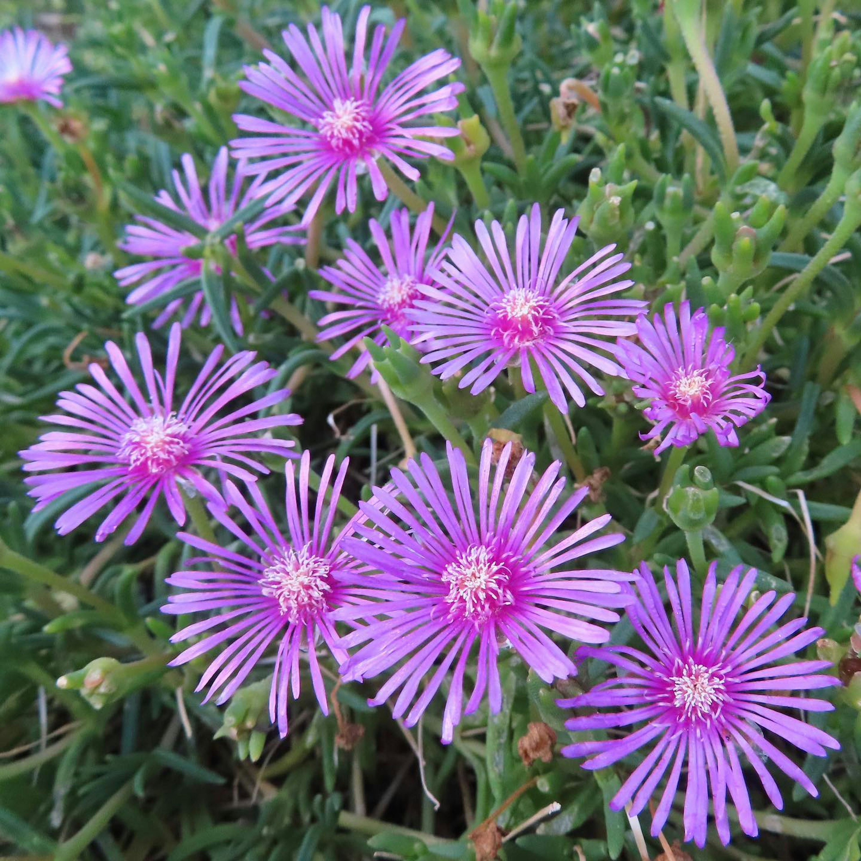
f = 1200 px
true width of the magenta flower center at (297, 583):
1 cm
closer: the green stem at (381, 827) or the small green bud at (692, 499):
the small green bud
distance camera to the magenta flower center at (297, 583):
19 cm
